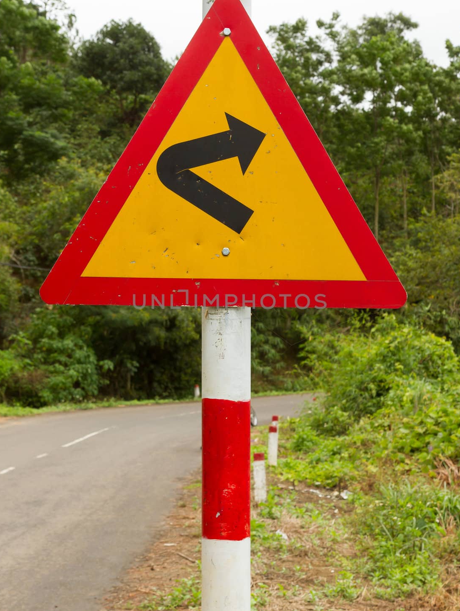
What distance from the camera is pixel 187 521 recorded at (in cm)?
663

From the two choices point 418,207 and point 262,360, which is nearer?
point 262,360

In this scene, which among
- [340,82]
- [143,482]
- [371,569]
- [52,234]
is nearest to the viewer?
[371,569]

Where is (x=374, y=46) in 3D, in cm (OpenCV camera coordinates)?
(664, -1193, 3030)

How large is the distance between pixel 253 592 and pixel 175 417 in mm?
14293

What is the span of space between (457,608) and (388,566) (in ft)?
2.50

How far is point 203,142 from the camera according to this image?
1.80 m

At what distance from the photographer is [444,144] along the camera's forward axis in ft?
108

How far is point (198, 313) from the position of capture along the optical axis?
2503cm

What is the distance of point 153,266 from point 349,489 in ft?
19.3

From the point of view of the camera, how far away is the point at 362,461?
7.92m

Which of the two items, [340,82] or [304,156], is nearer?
[304,156]

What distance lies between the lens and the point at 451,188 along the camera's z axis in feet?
83.4

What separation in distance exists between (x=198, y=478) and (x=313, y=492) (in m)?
2.38

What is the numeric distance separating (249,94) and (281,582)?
3450 millimetres

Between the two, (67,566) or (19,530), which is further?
(19,530)

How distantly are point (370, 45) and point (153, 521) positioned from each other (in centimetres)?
2837

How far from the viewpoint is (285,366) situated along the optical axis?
105 feet

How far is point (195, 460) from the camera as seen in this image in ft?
35.4

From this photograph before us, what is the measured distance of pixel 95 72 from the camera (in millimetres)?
35456

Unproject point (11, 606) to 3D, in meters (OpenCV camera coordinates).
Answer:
(-1.45, 2.00, 4.39)

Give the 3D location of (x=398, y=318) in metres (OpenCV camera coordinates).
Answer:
(6.26, 0.47, 24.60)

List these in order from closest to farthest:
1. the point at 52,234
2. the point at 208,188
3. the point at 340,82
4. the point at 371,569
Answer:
1. the point at 208,188
2. the point at 371,569
3. the point at 52,234
4. the point at 340,82
